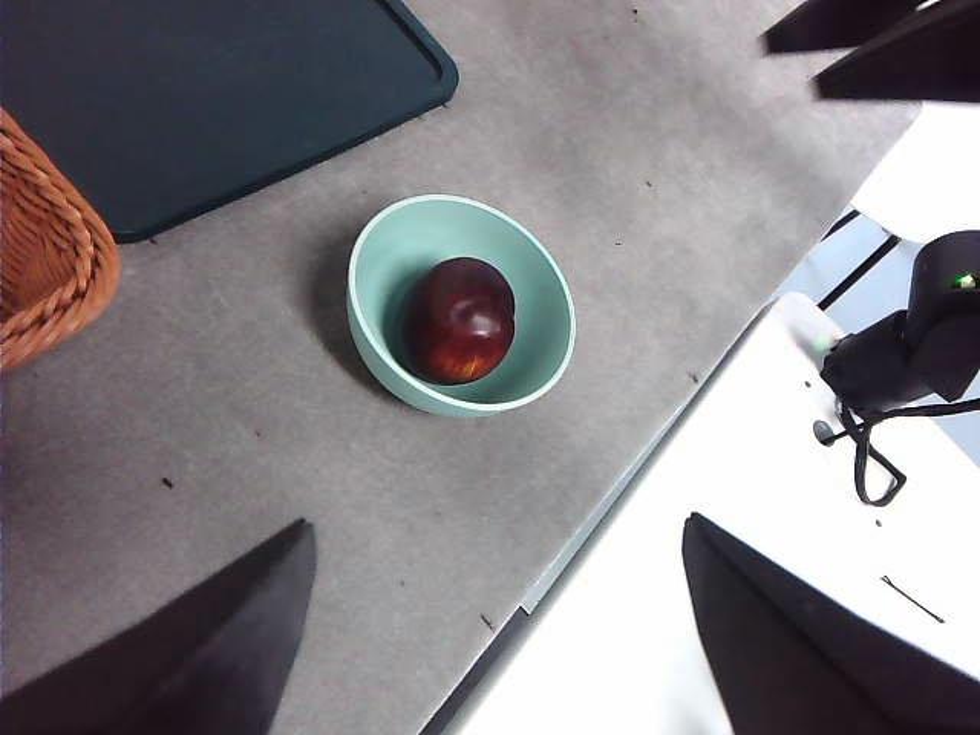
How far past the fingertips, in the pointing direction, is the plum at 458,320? 22.1 centimeters.
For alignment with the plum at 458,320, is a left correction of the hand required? Yes.
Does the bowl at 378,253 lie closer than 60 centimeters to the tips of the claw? Yes.
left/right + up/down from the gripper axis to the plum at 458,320 Left: 2.2 centimeters, down: 2.6 centimeters.
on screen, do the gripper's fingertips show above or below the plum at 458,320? Below.
